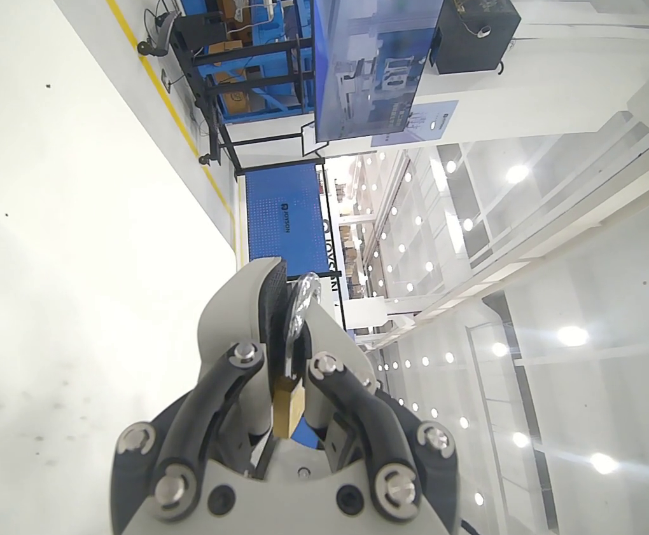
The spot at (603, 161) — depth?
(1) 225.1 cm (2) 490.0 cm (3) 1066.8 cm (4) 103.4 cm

2

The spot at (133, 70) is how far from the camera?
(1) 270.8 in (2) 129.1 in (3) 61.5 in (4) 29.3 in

3

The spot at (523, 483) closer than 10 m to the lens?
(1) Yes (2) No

1

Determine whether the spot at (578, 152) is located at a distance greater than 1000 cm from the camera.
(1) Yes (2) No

2

